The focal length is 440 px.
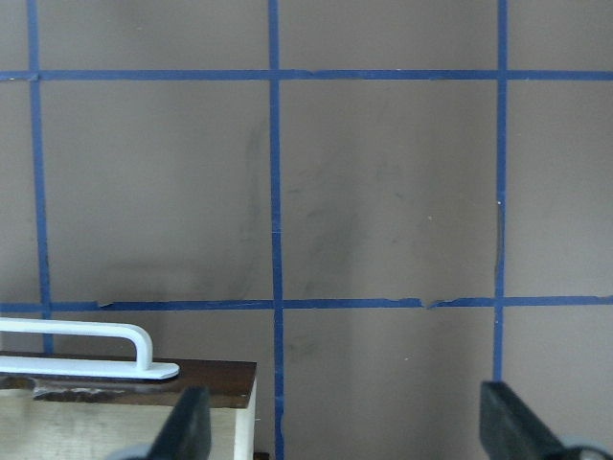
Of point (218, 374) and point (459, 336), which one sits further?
point (459, 336)

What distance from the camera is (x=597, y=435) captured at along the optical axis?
1.623 ft

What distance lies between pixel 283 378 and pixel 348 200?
203mm

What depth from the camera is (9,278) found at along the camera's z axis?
463 mm

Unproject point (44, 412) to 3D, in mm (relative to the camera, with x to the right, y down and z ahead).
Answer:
(-214, 149, 353)

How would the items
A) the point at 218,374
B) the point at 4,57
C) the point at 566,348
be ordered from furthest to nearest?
the point at 566,348 → the point at 4,57 → the point at 218,374

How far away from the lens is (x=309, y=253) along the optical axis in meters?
0.470

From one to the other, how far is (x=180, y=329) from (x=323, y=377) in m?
0.162

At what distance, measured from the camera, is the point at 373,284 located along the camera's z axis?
0.474 metres

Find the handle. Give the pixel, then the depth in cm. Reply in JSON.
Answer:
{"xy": [77, 328], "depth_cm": 31.6}

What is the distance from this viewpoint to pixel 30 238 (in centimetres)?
46.0

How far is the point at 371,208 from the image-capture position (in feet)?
1.535

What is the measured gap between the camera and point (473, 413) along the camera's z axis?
0.488 meters

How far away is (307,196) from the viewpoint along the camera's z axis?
465mm

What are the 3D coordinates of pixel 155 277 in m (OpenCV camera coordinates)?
(-0.165, 0.053, 0.467)

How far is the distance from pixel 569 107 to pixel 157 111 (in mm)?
430

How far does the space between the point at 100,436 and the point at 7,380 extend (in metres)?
0.090

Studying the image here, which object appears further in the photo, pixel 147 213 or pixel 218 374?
pixel 147 213
